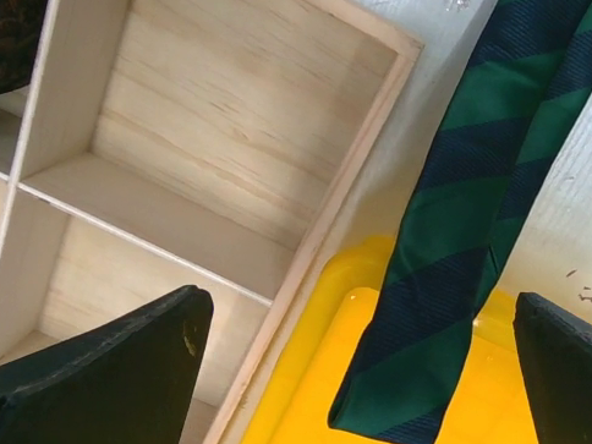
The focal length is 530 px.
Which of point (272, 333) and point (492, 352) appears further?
point (492, 352)

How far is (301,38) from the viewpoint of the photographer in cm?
22.1

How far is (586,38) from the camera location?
18.7 centimetres

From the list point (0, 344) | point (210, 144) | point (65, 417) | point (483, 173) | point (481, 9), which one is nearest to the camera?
point (65, 417)

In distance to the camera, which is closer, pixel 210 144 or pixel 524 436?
pixel 210 144

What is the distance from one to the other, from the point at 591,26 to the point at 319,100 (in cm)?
11.1

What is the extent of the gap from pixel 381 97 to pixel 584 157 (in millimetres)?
104

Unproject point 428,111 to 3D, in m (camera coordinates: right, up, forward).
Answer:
(0.057, 0.047, 0.223)

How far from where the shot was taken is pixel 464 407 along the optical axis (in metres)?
0.272

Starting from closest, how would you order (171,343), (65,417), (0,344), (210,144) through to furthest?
(65,417) → (171,343) → (210,144) → (0,344)

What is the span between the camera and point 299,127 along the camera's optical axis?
234 millimetres

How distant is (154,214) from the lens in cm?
23.6

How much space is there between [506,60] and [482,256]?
0.257ft

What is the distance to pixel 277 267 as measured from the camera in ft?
0.783

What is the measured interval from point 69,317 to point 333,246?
14.6cm

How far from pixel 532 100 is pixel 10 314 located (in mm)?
248

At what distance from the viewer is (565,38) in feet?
0.620

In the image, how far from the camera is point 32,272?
0.264 m

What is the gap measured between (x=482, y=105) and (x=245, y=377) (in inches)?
5.88

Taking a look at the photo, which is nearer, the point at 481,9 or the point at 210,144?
the point at 481,9

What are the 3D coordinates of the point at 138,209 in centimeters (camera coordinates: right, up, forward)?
(-6.4, 0.5, 23.3)

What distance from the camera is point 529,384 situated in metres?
0.126

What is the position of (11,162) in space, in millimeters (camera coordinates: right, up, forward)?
(-110, 23, 226)
